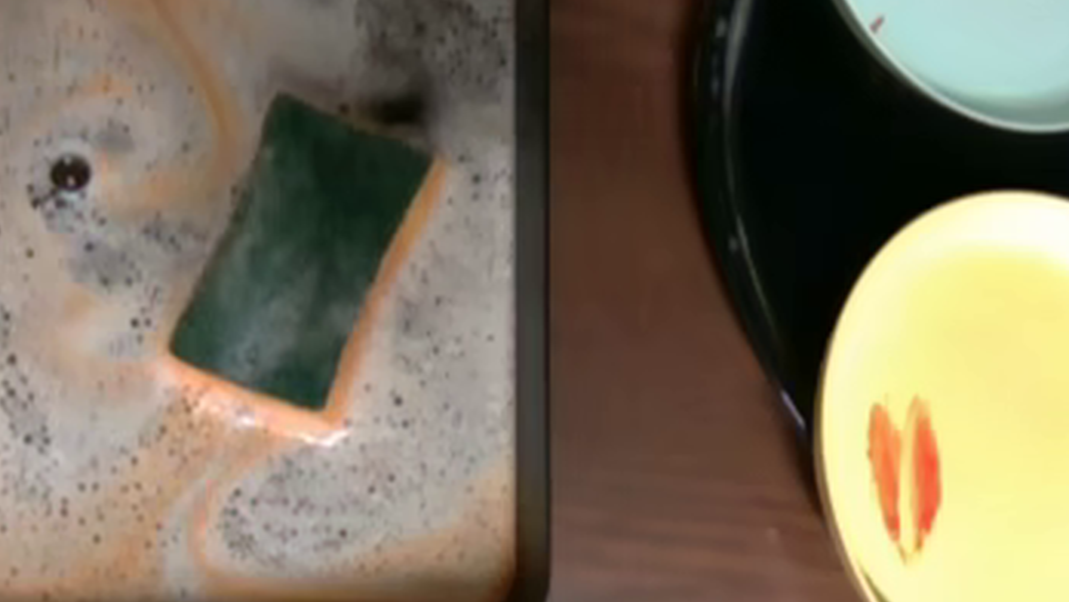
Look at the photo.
Does the sponge at 321,234 measure less than 10 cm from side to side? Yes or no?

yes

What would a ruler say the sponge at 321,234 is, lengthwise?

It's 8.4 cm long.

